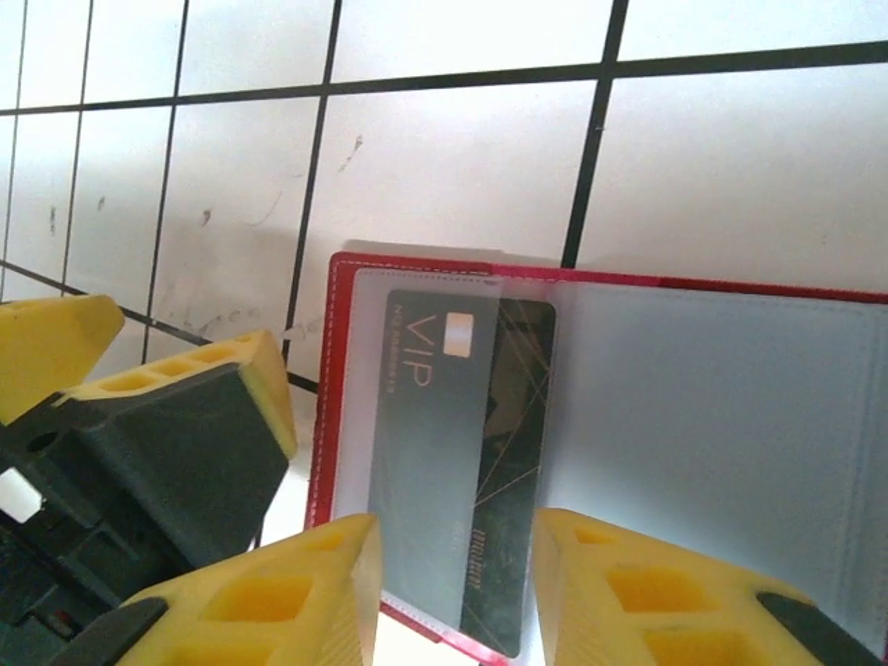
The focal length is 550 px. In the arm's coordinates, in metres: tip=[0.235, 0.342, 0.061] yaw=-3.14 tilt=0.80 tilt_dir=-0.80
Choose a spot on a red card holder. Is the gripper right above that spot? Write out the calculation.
Red card holder: at (333, 416)
Where the gripper would land: (564, 495)
Error right in the picture ~ -0.077 m
Error up in the picture ~ 0.017 m
Picture right, in the arm's axes = (cos(yaw), sin(yaw)) = (cos(-3.14), sin(-3.14)) = (-1.000, -0.002)
Picture up, in the arm's axes = (-sin(yaw), cos(yaw)) = (0.002, -1.000)
Move = error right * picture right + error up * picture up = -0.077 * (-1.000, -0.002) + 0.017 * (0.002, -1.000) = (0.077, -0.017) m
Goal = tip + move = (0.235, 0.342) + (0.077, -0.017) = (0.312, 0.325) m
Distance to move = sqrt(0.077**2 + (-0.017)**2) = 0.079 m
Lined up (within 0.02 m)? 0.079 >= 0.02, so no
